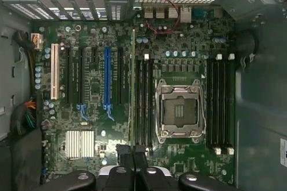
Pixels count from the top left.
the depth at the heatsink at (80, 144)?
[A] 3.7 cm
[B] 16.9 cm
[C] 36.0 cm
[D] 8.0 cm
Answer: [C] 36.0 cm
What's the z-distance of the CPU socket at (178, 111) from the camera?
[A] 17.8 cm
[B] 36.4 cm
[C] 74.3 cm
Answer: [B] 36.4 cm
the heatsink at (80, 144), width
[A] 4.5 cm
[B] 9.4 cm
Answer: [A] 4.5 cm
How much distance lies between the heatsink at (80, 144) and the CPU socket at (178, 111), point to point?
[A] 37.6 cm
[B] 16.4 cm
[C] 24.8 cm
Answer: [B] 16.4 cm
